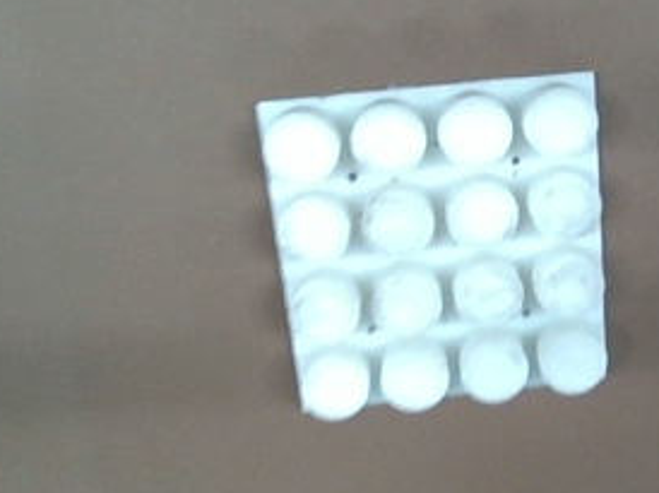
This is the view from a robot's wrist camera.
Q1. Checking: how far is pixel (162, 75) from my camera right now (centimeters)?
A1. ~36 centimeters

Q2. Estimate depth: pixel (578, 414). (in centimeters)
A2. ~39 centimeters

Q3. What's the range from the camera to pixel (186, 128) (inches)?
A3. ~14 inches

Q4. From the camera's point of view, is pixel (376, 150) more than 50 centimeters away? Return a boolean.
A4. False

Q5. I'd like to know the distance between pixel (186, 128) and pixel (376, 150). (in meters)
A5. ~0.07 meters

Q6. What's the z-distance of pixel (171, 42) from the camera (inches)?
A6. ~14 inches

